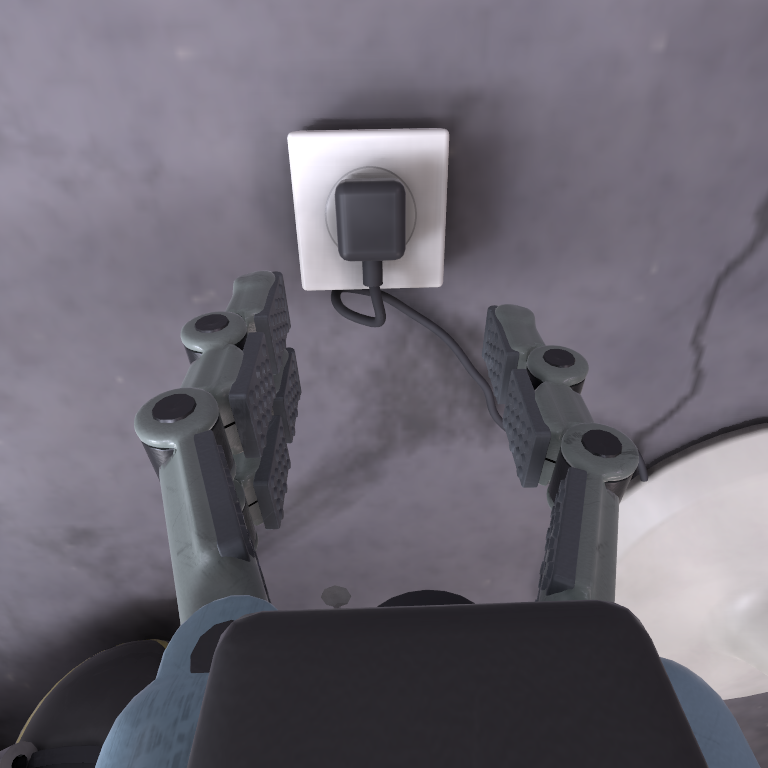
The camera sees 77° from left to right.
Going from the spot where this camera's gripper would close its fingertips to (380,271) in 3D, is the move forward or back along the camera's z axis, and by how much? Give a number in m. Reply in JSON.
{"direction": "forward", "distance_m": 0.118}

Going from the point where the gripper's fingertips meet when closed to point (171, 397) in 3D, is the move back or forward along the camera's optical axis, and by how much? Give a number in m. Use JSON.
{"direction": "back", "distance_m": 0.054}

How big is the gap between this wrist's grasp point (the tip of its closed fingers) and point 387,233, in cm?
12.2

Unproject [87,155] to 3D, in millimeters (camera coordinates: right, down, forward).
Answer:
(-174, -134, 283)

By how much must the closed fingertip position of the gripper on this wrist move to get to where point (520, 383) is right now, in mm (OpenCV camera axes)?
(31, 11, -29)

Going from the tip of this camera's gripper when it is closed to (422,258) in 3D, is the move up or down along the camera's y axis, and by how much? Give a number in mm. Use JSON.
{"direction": "up", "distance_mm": 61}

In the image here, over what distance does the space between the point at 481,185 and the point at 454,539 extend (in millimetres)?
301

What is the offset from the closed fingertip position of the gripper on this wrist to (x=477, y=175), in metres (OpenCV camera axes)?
(0.055, -0.116, 0.150)

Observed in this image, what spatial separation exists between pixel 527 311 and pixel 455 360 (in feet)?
0.703

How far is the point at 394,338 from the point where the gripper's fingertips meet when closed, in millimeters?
201

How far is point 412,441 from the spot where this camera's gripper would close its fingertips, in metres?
0.250

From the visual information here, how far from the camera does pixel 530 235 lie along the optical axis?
314 mm

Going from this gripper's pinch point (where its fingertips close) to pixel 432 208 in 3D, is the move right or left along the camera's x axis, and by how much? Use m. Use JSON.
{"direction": "right", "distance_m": 0.025}

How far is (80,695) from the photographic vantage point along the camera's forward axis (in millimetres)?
389

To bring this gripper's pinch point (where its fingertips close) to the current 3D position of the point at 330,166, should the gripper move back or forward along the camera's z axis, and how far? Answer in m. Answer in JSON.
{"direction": "forward", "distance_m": 0.108}

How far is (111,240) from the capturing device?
1.005 feet

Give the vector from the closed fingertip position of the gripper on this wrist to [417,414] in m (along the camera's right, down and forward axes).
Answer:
(0.024, 0.035, 0.231)

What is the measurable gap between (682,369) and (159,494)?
0.429 metres

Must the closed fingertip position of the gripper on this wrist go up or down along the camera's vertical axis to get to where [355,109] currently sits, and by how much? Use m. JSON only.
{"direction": "up", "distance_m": 0.146}

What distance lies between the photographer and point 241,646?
0.109ft
